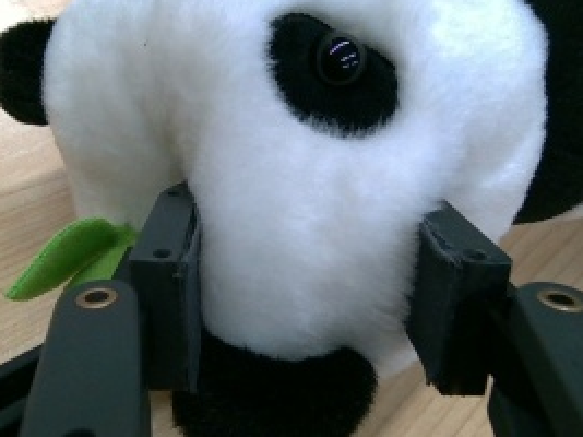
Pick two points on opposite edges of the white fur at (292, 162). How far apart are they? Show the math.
Real span ≈ 10.0 cm
Edge pixels: (66, 162), (536, 162)
Apparent span = 536 − 66 = 470 px
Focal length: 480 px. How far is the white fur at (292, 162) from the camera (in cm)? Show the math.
Depth = focal length × real span ÷ apparent span = 480 × 10.0 ÷ 470 = 10.2 cm
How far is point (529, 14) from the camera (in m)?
0.094
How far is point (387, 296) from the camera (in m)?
0.090
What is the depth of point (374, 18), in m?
0.089
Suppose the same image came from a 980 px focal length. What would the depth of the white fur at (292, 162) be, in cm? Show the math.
Depth = focal length × real span ÷ apparent span = 980 × 10.0 ÷ 470 = 20.9 cm
